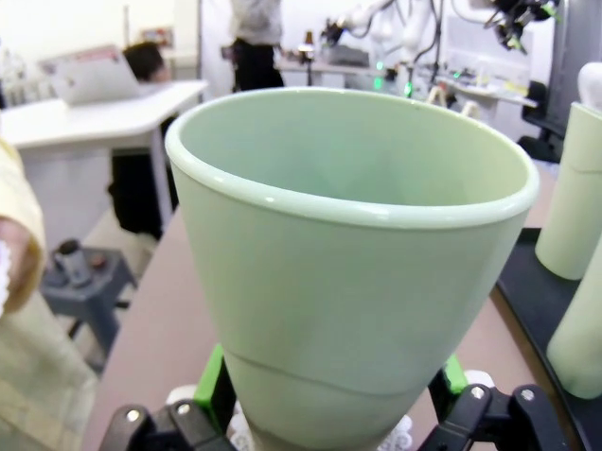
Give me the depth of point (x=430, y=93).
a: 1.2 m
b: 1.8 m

b

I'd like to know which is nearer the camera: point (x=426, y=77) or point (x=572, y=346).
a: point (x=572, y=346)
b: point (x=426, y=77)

a

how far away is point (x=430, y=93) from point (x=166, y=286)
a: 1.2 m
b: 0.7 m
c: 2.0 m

c

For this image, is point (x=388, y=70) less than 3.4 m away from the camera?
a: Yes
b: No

a

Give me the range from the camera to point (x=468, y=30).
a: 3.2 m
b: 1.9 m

b

